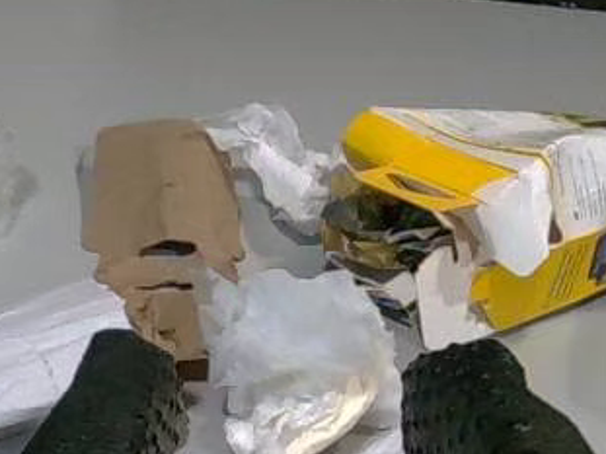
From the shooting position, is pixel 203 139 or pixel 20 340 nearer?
pixel 20 340

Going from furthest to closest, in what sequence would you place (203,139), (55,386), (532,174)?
(203,139) → (532,174) → (55,386)

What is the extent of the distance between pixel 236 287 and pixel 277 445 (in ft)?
0.14

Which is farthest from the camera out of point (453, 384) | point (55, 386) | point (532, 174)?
point (532, 174)

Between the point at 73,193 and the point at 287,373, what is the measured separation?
0.559ft

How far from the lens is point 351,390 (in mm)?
214

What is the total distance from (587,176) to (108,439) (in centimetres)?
25.7

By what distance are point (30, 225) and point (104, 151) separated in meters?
0.06

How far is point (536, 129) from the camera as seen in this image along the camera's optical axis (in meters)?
0.33

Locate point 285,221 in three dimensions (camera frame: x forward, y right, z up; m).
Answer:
(0.336, -0.008, 0.002)

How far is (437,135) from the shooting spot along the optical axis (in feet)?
1.03

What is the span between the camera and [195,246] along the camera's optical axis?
305 millimetres

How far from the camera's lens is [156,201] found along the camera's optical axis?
0.32 m

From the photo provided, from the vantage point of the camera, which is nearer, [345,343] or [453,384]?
[453,384]

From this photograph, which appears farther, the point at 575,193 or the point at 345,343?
the point at 575,193

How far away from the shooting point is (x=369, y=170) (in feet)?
0.99

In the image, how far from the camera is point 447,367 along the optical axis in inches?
3.67

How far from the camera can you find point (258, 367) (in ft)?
0.68

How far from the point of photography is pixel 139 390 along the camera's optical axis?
8.2 cm

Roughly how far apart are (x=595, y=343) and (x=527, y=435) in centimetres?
24.6

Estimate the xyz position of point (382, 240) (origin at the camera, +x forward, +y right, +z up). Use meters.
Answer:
(0.303, 0.029, -0.006)

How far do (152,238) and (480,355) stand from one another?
0.738 ft

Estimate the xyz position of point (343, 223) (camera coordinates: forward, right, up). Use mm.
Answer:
(302, 15, 1)
